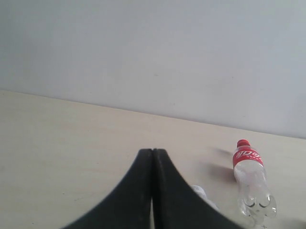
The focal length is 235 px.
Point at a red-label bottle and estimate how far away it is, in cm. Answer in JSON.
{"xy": [251, 177], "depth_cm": 41.2}
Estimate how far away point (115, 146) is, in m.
0.52
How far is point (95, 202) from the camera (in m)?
0.37
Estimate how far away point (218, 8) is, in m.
0.62
